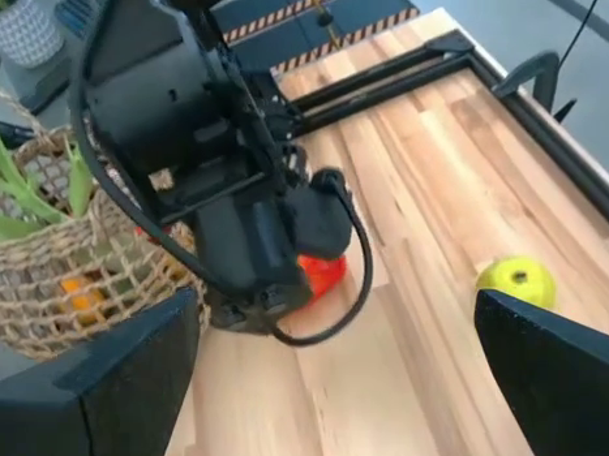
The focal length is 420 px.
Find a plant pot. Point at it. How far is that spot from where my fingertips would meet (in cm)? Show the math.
Where the fingertips would meet: at (345, 304), depth ≈ 10.9 cm
Plant pot: at (22, 31), depth ≈ 96.6 cm
Ahead = object depth − fingertip depth = 96.6 − 10.9 = 85.7 cm
Right of the fingertips ≈ -66.0 cm
Down from the fingertips ≈ -48.3 cm
Total distance = √(ahead² + right² + down²) = √(85.7² + (-66.0)² + (-48.3)²) = 118.5 cm
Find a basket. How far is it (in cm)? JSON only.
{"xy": [56, 283], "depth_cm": 41.1}
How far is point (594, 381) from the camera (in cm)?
6.9
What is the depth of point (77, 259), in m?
0.41
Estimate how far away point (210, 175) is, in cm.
23.9
